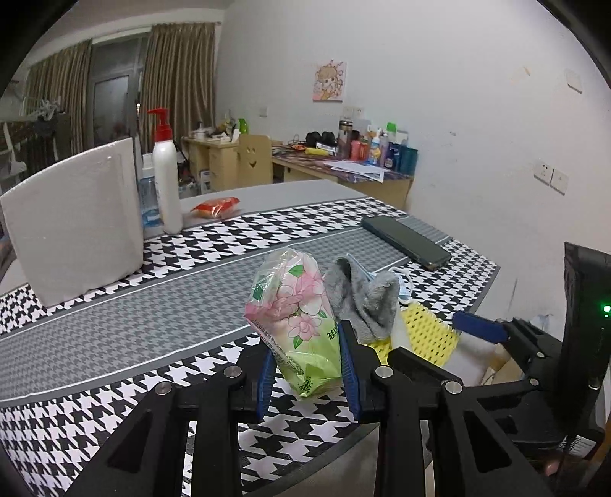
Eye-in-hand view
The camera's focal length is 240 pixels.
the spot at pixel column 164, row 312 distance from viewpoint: 8 inches
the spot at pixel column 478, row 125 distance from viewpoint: 28 inches
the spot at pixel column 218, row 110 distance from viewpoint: 109 inches
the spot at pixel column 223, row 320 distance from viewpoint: 8 inches
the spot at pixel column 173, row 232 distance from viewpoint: 13 inches
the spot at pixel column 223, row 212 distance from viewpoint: 15 inches
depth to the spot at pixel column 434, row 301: 10 inches
